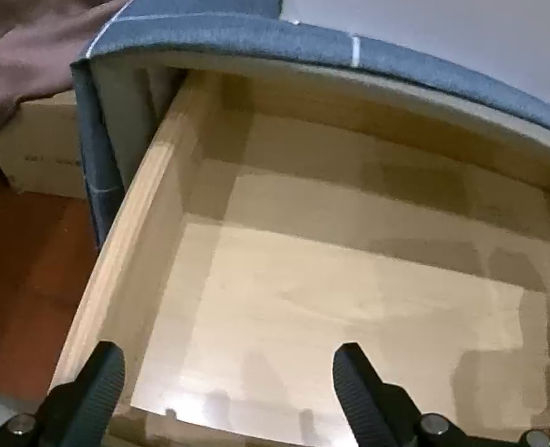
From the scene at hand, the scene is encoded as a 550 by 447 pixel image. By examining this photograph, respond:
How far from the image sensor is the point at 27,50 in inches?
19.10

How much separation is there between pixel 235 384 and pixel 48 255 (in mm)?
542

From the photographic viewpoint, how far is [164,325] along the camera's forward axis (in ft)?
0.790

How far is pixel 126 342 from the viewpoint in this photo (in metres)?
0.193

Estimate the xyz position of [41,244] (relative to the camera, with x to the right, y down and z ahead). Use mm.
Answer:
(-430, 37, 615)

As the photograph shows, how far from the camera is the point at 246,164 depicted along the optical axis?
325mm

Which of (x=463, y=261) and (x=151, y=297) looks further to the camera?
(x=463, y=261)

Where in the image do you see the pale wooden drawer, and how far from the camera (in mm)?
[134,213], 195 mm

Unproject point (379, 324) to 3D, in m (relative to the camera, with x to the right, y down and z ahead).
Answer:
(0.075, 0.070, 0.260)

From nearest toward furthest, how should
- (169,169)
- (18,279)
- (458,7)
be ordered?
(458,7)
(169,169)
(18,279)

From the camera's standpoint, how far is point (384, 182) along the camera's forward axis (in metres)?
0.333

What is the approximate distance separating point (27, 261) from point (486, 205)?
2.335ft

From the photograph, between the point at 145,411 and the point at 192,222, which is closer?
the point at 145,411

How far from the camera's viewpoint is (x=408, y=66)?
6.80 inches

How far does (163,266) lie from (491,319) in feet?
0.848

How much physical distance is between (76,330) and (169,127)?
138 millimetres

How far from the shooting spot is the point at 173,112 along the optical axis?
24.3 centimetres

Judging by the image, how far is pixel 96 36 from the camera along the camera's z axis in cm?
17.6
